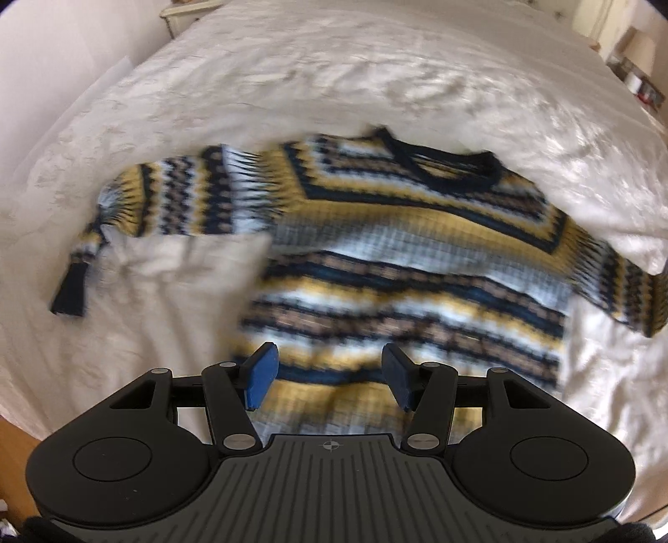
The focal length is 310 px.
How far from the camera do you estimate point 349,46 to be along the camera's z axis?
0.55 m

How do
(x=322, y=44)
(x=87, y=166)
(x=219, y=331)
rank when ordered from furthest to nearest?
1. (x=322, y=44)
2. (x=87, y=166)
3. (x=219, y=331)

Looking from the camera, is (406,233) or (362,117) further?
(362,117)

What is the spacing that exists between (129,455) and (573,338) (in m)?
0.42

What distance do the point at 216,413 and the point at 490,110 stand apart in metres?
0.61

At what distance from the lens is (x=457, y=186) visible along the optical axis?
1.232ft

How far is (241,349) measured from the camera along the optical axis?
27.2 cm

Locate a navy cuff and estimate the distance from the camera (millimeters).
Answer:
(69,292), 277 millimeters

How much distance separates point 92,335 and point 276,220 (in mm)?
260

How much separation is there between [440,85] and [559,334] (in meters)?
0.48

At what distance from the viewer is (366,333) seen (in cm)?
29.1

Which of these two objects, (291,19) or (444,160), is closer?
(444,160)

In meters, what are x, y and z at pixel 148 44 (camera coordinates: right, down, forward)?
(-0.909, -1.173, 1.021)

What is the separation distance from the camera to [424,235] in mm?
335

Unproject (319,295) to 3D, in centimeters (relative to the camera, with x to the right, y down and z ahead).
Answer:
(-1.0, 1.7, 30.5)

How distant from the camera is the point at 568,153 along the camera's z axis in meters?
0.43

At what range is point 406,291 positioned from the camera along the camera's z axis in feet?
1.02

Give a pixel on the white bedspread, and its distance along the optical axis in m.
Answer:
(334, 83), 0.471 m

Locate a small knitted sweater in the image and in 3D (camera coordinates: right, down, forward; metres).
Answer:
(401, 259), at (0.077, -0.021, 0.328)

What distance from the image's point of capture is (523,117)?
1.519 feet
